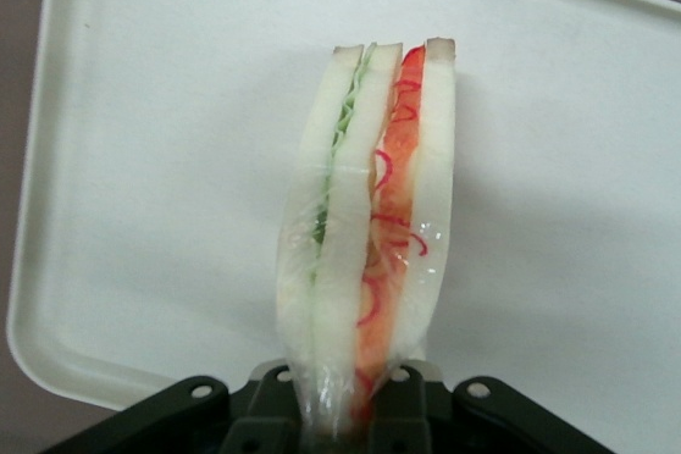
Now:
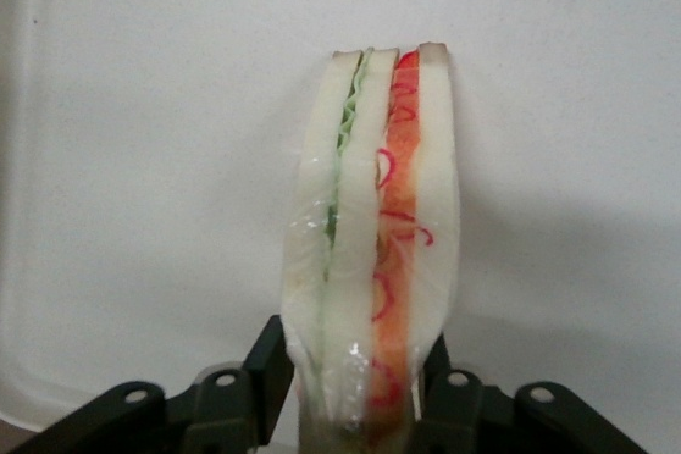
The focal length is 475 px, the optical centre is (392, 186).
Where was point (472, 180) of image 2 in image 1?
[481, 186]
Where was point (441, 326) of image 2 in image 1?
moved
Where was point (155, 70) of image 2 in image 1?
[199, 75]
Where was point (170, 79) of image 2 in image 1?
[212, 85]
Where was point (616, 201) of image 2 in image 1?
[603, 209]
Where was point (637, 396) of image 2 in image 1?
[611, 374]
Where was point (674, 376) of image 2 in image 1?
[642, 358]
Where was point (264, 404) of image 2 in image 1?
on the gripper
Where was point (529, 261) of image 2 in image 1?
[526, 258]
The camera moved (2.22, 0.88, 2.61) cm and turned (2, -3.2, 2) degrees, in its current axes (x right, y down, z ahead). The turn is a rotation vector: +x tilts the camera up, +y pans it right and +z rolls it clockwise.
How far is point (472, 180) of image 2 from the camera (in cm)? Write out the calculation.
Same point in image 1: (481, 186)
Lens distortion: small
Corrected for the turn = (481, 186) rotated by (-2, 3.2, -2) degrees = (509, 199)
Shift in x = 509 - 472 = 37 px
Pixels from centre = 509 - 392 = 117 px
Depth = (focal length · move right - pixels from centre · move ahead) / shift = (475 · 2.22 - 117 · 2.61) / 37 = (1054.5 - 305.37) / 37 = 749.13 / 37 = 20.2 cm
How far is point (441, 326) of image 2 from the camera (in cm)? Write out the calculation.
Same point in image 1: it moved, so can't triangulate
Depth by eye ≈ 12.7 cm
